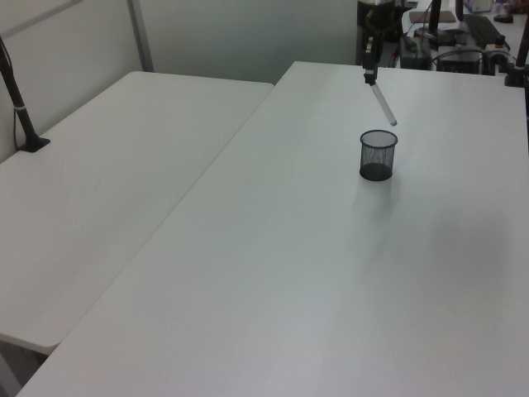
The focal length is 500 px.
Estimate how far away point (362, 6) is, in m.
1.018
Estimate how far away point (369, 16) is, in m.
1.012
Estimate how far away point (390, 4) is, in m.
1.015
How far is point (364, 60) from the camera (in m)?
1.054
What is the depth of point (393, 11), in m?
1.020
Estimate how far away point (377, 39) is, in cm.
104.4
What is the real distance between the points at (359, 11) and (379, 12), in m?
0.047
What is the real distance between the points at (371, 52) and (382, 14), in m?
0.075
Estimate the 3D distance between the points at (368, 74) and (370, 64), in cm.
3.4
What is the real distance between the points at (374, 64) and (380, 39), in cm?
5.2
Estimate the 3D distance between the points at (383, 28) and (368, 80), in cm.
12.5
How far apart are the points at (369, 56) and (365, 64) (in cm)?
3.9
